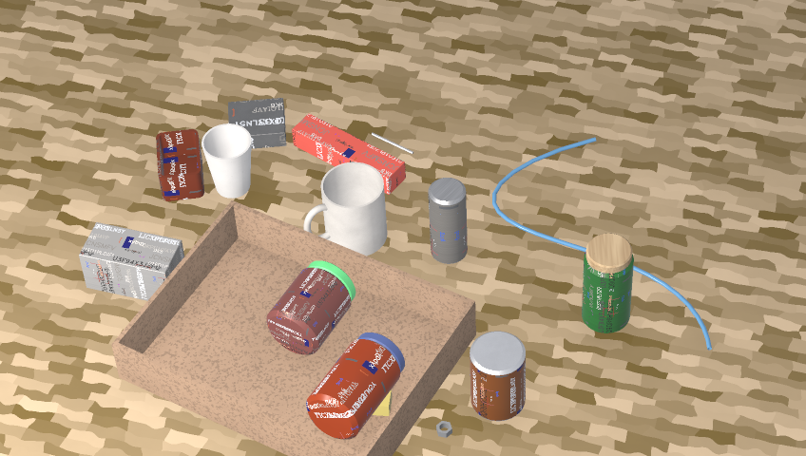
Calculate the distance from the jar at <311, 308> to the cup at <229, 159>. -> 0.30 meters
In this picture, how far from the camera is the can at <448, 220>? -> 2.88 meters
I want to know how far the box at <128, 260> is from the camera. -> 2.89 meters
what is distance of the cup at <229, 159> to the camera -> 2.98 meters
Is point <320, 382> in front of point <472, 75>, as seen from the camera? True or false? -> True
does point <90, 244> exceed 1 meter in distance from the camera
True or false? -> True
